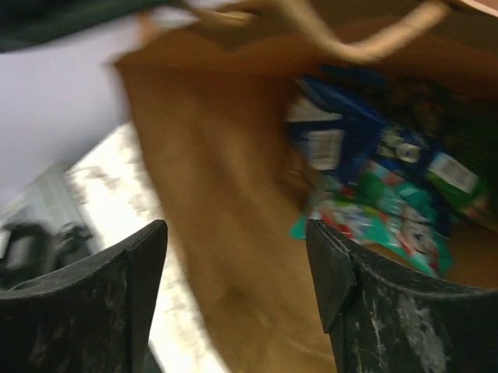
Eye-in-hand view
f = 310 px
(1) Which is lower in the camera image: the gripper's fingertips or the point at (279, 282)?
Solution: The point at (279, 282)
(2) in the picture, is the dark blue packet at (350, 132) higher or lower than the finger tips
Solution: Higher
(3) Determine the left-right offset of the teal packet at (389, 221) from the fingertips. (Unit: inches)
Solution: Right: 5.5 in
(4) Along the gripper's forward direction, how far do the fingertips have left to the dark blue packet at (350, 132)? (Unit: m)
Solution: 0.132 m
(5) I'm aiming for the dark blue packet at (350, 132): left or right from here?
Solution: Right
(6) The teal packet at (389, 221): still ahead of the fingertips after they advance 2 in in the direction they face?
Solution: Yes
